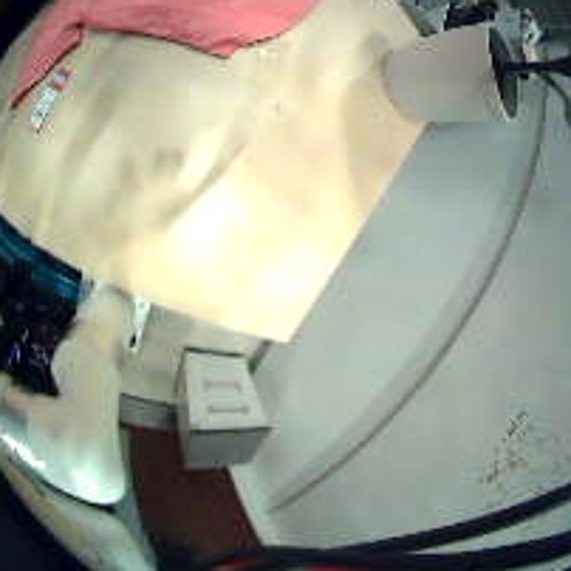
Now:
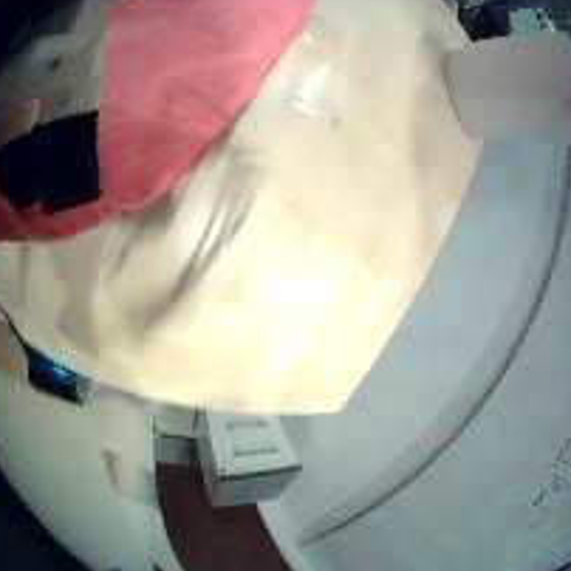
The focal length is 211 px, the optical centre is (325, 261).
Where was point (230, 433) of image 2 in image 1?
[207, 392]
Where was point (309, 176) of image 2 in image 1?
[260, 145]
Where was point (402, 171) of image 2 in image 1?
[334, 143]
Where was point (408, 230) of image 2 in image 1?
[341, 188]
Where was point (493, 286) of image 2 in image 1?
[448, 259]
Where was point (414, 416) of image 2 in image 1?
[373, 376]
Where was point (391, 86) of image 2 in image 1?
[327, 82]
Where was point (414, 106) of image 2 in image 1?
[347, 95]
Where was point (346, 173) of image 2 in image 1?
[286, 144]
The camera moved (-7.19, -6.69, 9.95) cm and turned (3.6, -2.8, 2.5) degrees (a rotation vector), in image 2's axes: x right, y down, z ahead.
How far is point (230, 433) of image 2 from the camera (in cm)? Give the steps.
Same point in image 1: (207, 392)
Lens distortion: too large to triangulate
Depth by eye ~ 76.4 cm
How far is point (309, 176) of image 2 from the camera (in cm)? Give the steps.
Same point in image 1: (260, 145)
Lens distortion: too large to triangulate
Depth by eye ~ 19.0 cm
